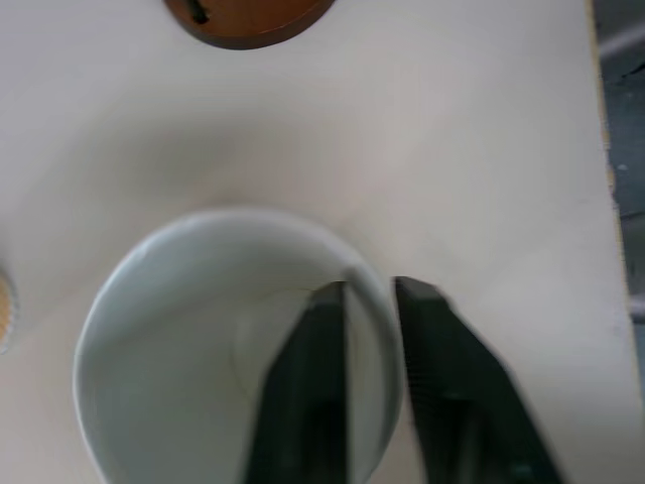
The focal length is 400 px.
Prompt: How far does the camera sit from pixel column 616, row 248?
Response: Estimated at 0.170 meters.

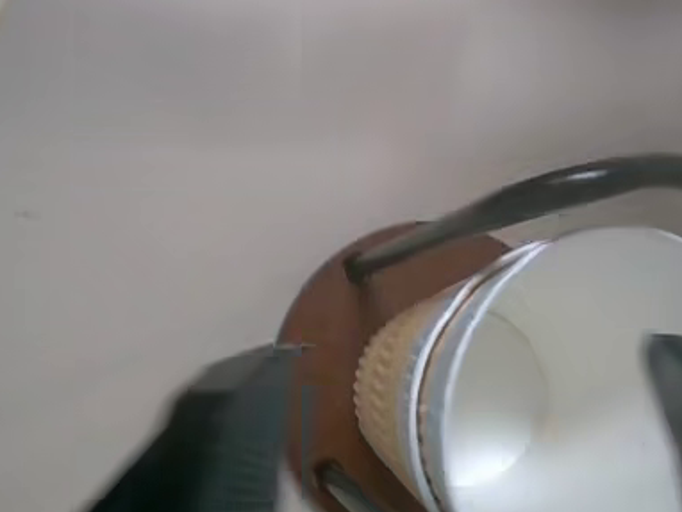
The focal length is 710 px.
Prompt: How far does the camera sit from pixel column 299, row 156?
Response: Estimated at 0.239 meters.

